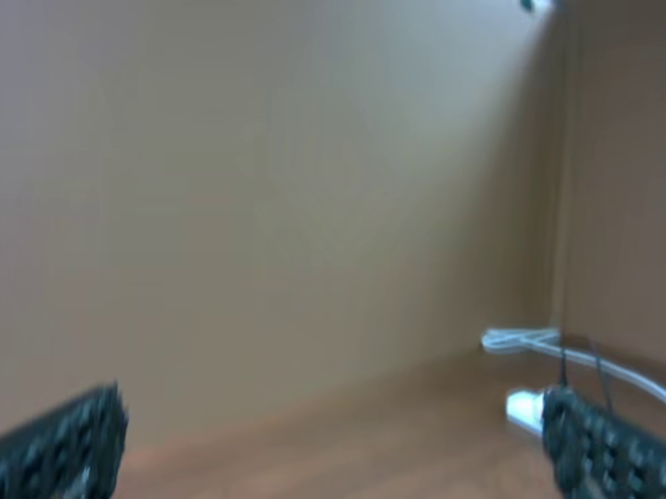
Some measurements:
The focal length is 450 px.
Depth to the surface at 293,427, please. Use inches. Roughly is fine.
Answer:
Approximately 27 inches.
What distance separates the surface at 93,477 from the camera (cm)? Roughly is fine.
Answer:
Somewhere near 8 centimetres.
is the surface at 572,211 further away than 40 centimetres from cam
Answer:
Yes
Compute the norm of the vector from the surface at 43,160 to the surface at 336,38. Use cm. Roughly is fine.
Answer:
Approximately 45 centimetres.
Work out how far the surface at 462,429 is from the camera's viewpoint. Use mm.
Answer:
Estimated at 660 millimetres.
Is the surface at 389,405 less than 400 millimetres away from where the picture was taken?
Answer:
No
